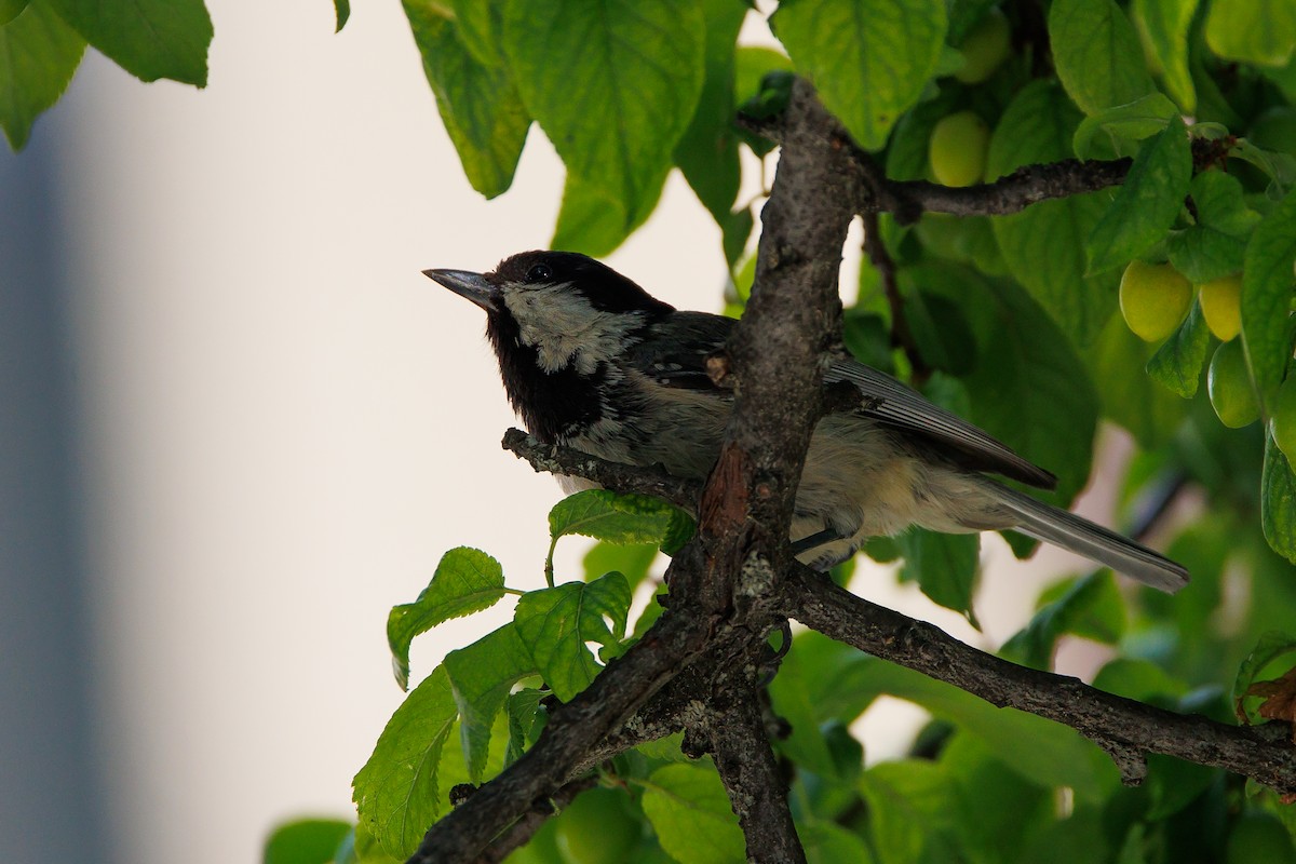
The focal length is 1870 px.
Operator: The green leaf at column 1051, row 220: how long? I need it in centimetres.
Robot: 4.1 cm
